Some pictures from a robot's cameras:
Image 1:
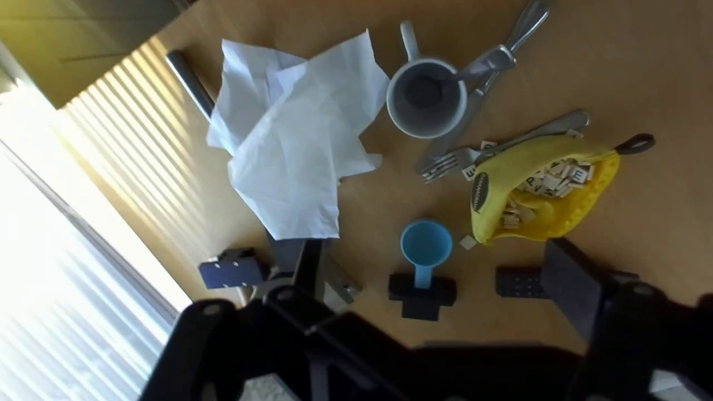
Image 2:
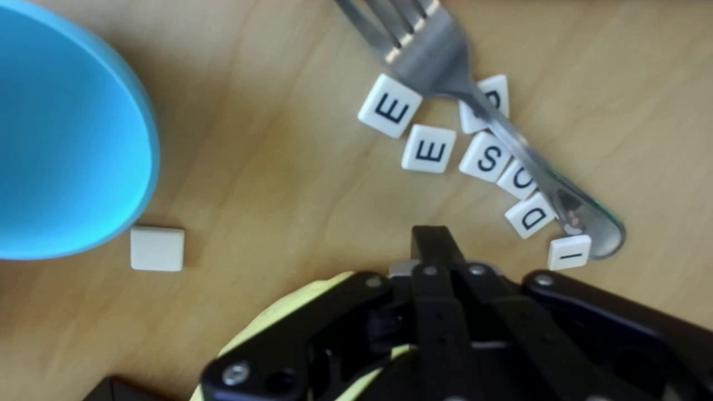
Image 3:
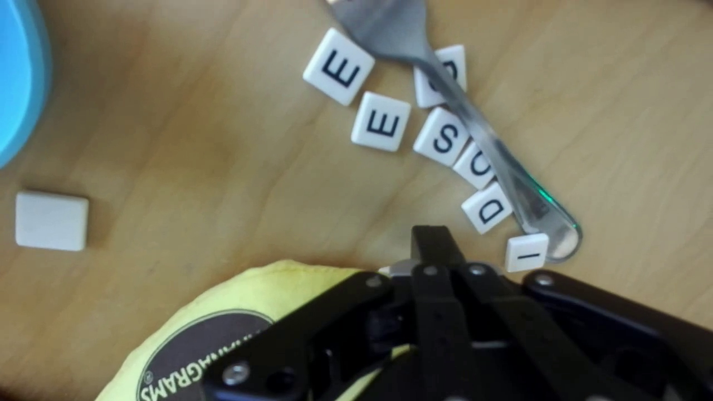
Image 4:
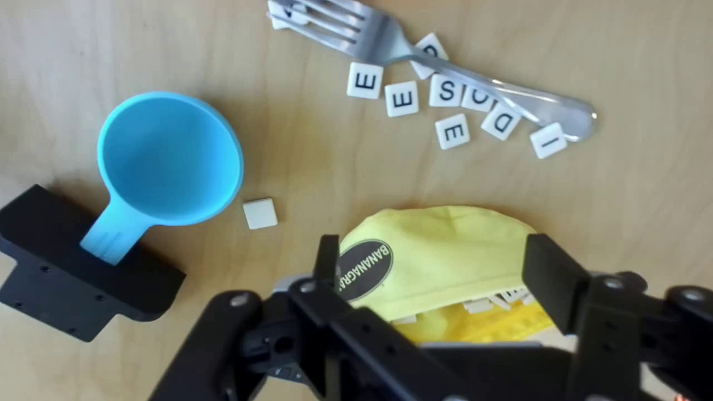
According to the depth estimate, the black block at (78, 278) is 0.219 meters from the camera.
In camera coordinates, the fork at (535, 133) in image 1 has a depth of 0.506 meters.
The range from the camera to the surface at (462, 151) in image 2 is 0.170 meters.
